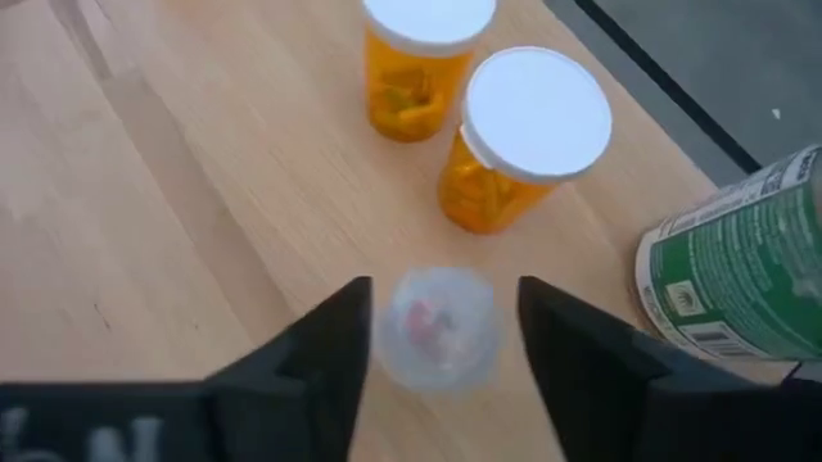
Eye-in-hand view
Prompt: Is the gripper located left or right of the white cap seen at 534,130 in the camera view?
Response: left

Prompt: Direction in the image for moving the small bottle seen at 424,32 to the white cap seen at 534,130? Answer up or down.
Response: down

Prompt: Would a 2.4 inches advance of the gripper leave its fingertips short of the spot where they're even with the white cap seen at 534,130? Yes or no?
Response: no

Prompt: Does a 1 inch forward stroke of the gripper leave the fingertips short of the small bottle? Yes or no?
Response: yes

